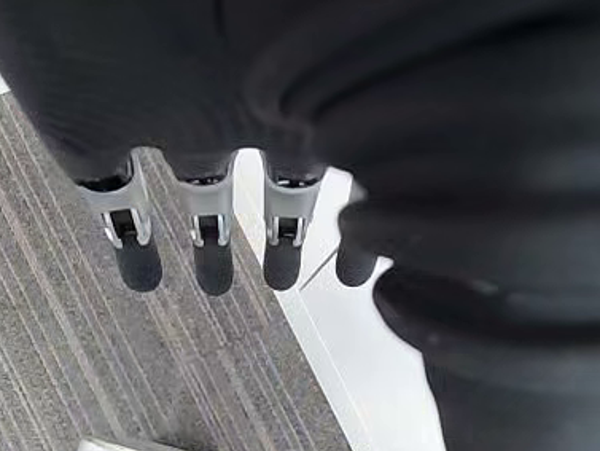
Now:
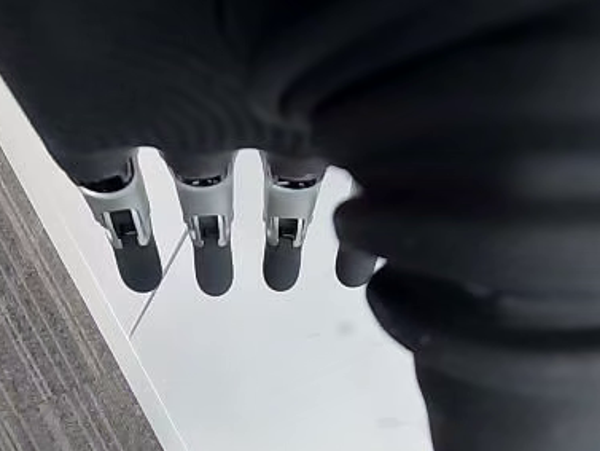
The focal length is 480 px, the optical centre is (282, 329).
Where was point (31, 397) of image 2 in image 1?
[210, 343]
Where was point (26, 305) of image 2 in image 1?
hidden
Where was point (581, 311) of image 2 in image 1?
on the gripper
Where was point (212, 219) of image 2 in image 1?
on the gripper
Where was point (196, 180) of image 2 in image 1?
on the gripper
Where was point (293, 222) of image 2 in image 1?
on the gripper
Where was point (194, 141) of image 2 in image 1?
on the gripper
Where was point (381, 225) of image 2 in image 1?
on the gripper
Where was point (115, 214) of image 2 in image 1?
on the gripper
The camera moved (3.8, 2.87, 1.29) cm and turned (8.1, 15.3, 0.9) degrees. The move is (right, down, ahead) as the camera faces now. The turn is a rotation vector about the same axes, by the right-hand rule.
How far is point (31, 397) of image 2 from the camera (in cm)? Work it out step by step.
Match in image 1: (210, 343)
Lens distortion: small
Without the rotation = (210, 343) rotated by (-8.1, -15.3, -0.9) degrees = (68, 418)
Shift in x = 68 − 31 = 37 px
Pixels from centre = 68 − 282 = -214 px
Depth = (focal length × move right − pixels from centre × move ahead) / shift = (480 × 3.8 − (-214) × 1.29) / 37 = (1824 − (-276.06)) / 37 = 2100.06 / 37 = 56.8 cm
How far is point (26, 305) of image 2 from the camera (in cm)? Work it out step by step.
Match in image 1: hidden, so can't triangulate
Depth by eye ≈ 58.5 cm
